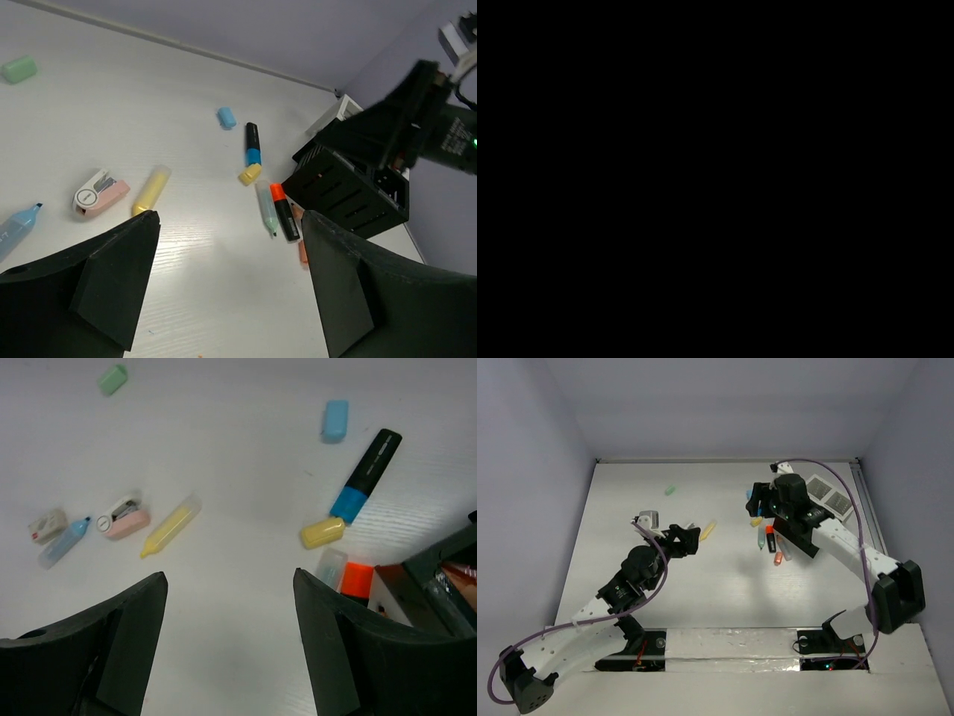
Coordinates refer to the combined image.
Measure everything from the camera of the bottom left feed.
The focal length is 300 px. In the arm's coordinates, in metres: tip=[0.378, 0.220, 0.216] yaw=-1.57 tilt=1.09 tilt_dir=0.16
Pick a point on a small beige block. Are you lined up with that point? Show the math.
Small beige block: at (46, 525)
Spot straight below the gripper: (286, 587)
Offset right in the picture: about -0.339 m
Offset up in the picture: about 0.093 m
Picture right, in the arm's axes = (cos(yaw), sin(yaw)) = (cos(-1.57), sin(-1.57)) = (0.001, -1.000)
Picture up, in the arm's axes = (-sin(yaw), cos(yaw)) = (1.000, 0.001)
Move = offset right * picture right + offset up * picture up = -0.339 * (0.001, -1.000) + 0.093 * (1.000, 0.001) = (0.093, 0.339) m
Target = tip + move = (0.378, 0.220) + (0.093, 0.339) = (0.471, 0.559) m
Length of the move = sqrt(0.093^2 + 0.339^2) = 0.352 m
Lined up (within 0.02 m)? 0.352 >= 0.02, so no
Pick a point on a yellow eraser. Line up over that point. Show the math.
Yellow eraser: at (322, 532)
Spot straight below the gripper: (286, 587)
Offset right in the picture: about 0.043 m
Offset up in the picture: about 0.055 m
Picture right, in the arm's axes = (cos(yaw), sin(yaw)) = (cos(-1.57), sin(-1.57)) = (0.001, -1.000)
Picture up, in the arm's axes = (-sin(yaw), cos(yaw)) = (1.000, 0.001)
Move = offset right * picture right + offset up * picture up = 0.043 * (0.001, -1.000) + 0.055 * (1.000, 0.001) = (0.055, -0.043) m
Target = tip + move = (0.378, 0.220) + (0.055, -0.043) = (0.433, 0.177) m
Length of the move = sqrt(0.055^2 + (-0.043)^2) = 0.070 m
Lined up before moving (within 0.02 m)? 0.070 >= 0.02, so no
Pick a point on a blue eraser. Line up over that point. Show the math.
Blue eraser: at (336, 419)
Spot straight below the gripper: (286, 587)
Offset right in the picture: about 0.064 m
Offset up in the picture: about 0.176 m
Picture right, in the arm's axes = (cos(yaw), sin(yaw)) = (cos(-1.57), sin(-1.57)) = (0.001, -1.000)
Picture up, in the arm's axes = (-sin(yaw), cos(yaw)) = (1.000, 0.001)
Move = offset right * picture right + offset up * picture up = 0.064 * (0.001, -1.000) + 0.176 * (1.000, 0.001) = (0.176, -0.064) m
Target = tip + move = (0.378, 0.220) + (0.176, -0.064) = (0.554, 0.156) m
Length of the move = sqrt(0.176^2 + (-0.064)^2) = 0.187 m
Lined up before moving (within 0.02 m)? 0.187 >= 0.02, so no
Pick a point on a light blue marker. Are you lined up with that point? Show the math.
Light blue marker: at (65, 541)
Spot straight below the gripper: (286, 587)
Offset right in the picture: about -0.307 m
Offset up in the picture: about 0.068 m
Picture right, in the arm's axes = (cos(yaw), sin(yaw)) = (cos(-1.57), sin(-1.57)) = (0.001, -1.000)
Picture up, in the arm's axes = (-sin(yaw), cos(yaw)) = (1.000, 0.001)
Move = offset right * picture right + offset up * picture up = -0.307 * (0.001, -1.000) + 0.068 * (1.000, 0.001) = (0.068, 0.307) m
Target = tip + move = (0.378, 0.220) + (0.068, 0.307) = (0.446, 0.527) m
Length of the move = sqrt(0.068^2 + 0.307^2) = 0.314 m
Lined up (within 0.02 m)? 0.314 >= 0.02, so no
